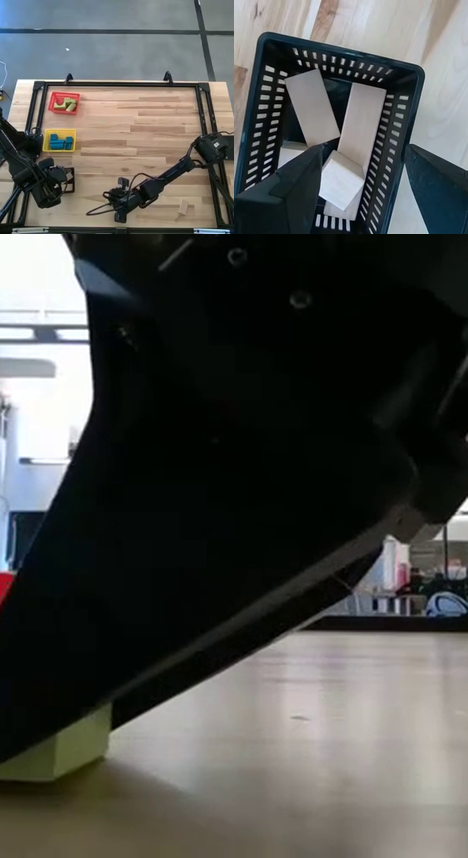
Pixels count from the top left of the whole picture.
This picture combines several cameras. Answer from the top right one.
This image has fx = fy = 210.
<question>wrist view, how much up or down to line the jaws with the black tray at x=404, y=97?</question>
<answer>0.017 metres up</answer>
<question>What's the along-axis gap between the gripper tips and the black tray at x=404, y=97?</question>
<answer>0.056 metres</answer>
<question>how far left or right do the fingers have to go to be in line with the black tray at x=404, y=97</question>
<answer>0.032 metres right</answer>
